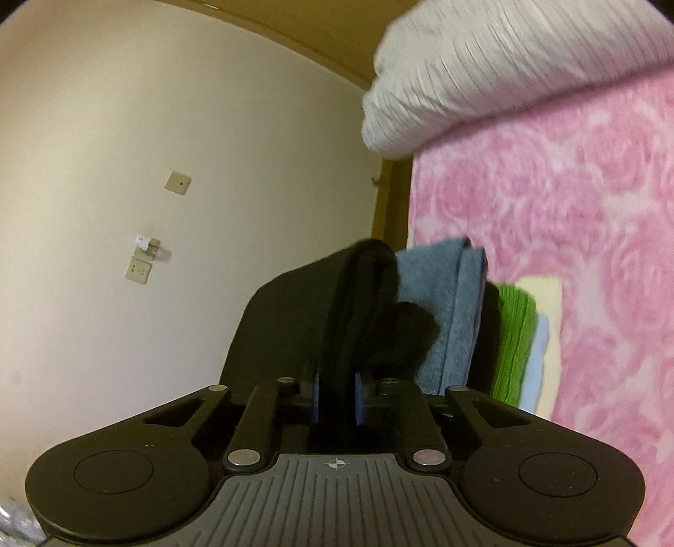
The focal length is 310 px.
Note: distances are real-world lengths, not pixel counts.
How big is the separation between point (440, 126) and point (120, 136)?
1.418 meters

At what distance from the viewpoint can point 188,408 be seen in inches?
3.10

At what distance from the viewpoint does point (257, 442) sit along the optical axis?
6.5 centimetres

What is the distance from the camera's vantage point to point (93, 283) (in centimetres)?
101.5

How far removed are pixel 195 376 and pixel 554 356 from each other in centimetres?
122.7

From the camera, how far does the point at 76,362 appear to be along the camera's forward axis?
94.3 cm

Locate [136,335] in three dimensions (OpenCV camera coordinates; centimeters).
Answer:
(-78.5, 13.1, 109.2)

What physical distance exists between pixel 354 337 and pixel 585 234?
0.340 metres

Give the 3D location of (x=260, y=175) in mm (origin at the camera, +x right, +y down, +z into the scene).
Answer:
(-357, -622, 1445)

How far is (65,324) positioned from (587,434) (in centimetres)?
150.5

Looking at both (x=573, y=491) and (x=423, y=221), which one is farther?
(x=423, y=221)

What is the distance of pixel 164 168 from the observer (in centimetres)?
120.3

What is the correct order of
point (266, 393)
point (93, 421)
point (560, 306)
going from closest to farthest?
point (266, 393), point (560, 306), point (93, 421)

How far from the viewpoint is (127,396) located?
103.6 centimetres

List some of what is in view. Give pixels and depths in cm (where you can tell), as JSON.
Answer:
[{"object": "white ribbed bedding", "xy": [485, 72], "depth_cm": 34.0}, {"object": "folded blue cloth", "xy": [438, 320]}, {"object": "pink bedspread", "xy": [569, 261], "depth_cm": 30.2}]

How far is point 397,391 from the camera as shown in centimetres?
9.1

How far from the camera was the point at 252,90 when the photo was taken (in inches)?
57.52

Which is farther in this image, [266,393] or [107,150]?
[107,150]
